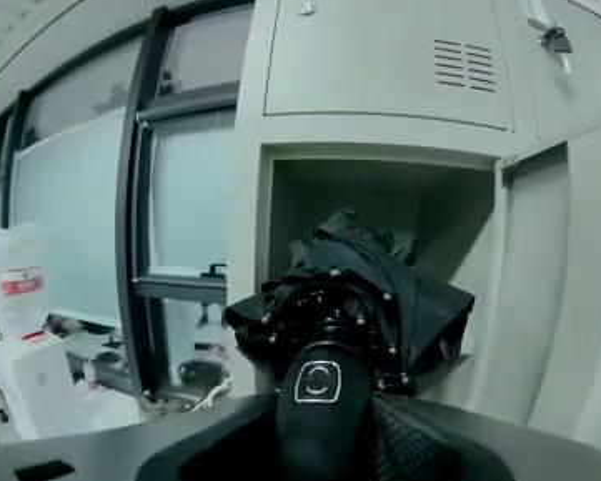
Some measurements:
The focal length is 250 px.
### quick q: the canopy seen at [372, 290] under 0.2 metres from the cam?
Yes.

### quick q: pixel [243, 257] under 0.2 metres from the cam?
No.

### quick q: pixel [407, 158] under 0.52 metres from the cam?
Yes.

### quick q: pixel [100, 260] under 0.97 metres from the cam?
No.

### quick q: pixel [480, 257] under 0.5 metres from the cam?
Yes.

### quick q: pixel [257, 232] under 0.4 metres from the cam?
Yes.

